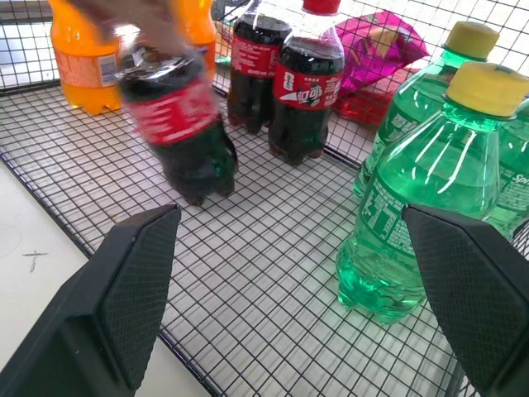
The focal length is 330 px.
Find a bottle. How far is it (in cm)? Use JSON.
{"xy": [441, 165], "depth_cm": 15.5}
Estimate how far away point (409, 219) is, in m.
0.102
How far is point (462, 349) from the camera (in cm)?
7.4
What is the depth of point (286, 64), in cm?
29.0
